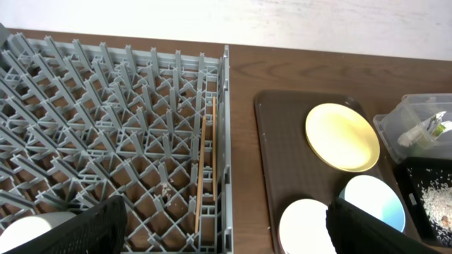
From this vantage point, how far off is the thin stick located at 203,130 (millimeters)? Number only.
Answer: 494
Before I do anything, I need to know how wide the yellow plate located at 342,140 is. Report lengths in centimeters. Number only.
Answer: 18.3
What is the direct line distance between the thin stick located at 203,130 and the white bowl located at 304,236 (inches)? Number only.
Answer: 11.3
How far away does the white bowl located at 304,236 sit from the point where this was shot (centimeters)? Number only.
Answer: 42.3
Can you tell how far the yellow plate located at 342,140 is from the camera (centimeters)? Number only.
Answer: 55.3
